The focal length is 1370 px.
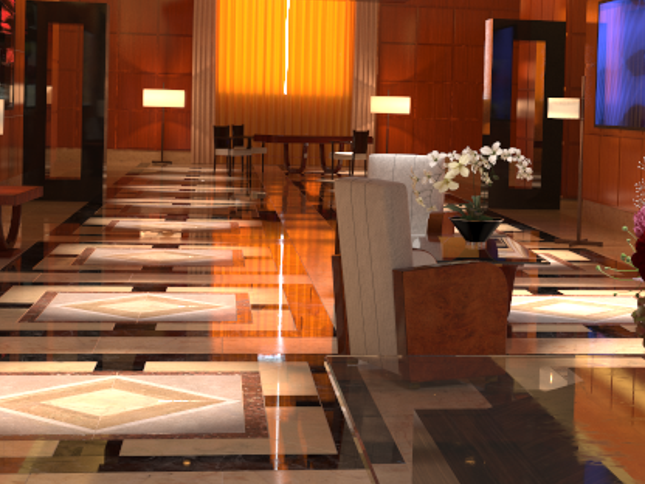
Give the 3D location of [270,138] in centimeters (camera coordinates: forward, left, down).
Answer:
(2390, 89, -179)

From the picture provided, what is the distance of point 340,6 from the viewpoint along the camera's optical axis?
28902 millimetres

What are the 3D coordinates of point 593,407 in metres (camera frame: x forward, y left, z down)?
(2.61, -0.52, 0.31)

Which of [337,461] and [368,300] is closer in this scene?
[337,461]

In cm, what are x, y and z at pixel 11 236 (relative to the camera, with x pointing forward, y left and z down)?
(1172, 258, -5)

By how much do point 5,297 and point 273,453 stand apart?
14.4 ft

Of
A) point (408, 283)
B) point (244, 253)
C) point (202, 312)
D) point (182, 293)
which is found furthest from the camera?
point (244, 253)

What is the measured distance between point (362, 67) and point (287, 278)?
19138 mm

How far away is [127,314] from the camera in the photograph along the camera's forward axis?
8.52 meters

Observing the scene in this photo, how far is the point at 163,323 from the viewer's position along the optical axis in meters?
8.18

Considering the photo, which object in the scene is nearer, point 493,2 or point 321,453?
point 321,453

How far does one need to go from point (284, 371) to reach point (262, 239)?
21.3 feet

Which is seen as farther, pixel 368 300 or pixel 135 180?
pixel 135 180

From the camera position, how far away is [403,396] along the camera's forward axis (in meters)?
2.69

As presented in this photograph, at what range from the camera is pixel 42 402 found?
6.04 metres

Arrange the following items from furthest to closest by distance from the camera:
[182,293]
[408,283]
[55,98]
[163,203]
[55,98] → [163,203] → [182,293] → [408,283]

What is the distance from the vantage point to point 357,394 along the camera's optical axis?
106 inches

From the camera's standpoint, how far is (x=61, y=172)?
24089 mm

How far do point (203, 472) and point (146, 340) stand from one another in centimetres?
273

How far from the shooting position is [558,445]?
2306 millimetres

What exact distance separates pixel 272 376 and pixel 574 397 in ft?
13.3

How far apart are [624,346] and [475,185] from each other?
1584 cm

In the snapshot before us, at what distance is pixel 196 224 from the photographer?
48.4 feet
